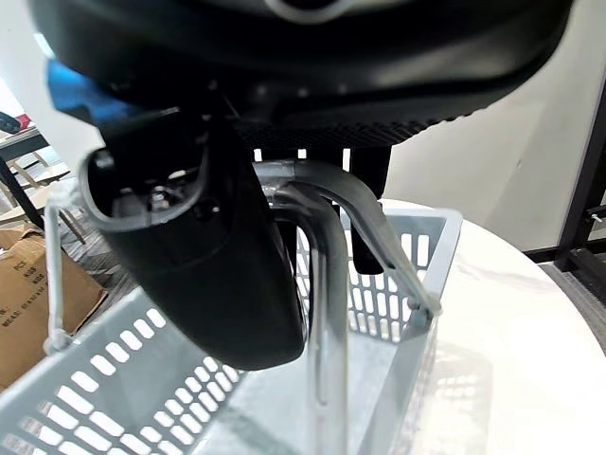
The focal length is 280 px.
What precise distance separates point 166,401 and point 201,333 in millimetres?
275

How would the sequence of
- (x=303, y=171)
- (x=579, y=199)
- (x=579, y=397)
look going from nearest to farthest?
(x=303, y=171)
(x=579, y=397)
(x=579, y=199)

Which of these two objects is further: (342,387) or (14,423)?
(14,423)

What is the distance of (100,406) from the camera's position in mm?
240

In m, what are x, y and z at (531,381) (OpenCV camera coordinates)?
(0.244, 0.154, 0.302)

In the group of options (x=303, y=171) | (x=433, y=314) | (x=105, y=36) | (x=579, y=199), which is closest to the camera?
(x=105, y=36)

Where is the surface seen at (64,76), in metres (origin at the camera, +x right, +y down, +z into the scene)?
(-0.043, -0.029, 0.051)

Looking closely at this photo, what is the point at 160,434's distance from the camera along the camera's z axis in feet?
0.90

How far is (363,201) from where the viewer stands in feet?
0.30

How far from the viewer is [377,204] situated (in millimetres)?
98

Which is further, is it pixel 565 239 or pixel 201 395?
pixel 565 239

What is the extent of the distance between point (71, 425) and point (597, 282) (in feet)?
3.91

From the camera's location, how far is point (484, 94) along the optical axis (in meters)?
0.05

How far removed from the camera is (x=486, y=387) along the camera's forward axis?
0.997 ft

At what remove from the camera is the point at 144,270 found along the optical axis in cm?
5.6

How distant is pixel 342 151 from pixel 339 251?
3.1 cm

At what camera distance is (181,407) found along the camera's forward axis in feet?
0.96

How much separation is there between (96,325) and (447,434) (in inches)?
13.42

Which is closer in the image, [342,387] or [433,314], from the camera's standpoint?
[342,387]

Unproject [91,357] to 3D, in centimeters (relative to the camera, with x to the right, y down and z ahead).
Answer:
(-17.6, 10.1, 23.8)

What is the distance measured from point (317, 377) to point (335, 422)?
0.078ft

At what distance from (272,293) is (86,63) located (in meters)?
0.06

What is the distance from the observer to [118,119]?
51mm
